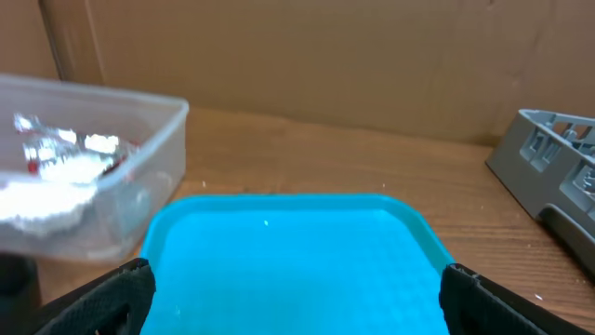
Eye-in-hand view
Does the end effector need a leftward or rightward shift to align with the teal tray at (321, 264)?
Right.
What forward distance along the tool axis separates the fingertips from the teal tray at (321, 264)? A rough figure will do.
0.16 m.
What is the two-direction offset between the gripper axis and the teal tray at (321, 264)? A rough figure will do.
Right by 0.02 m; down by 0.15 m.
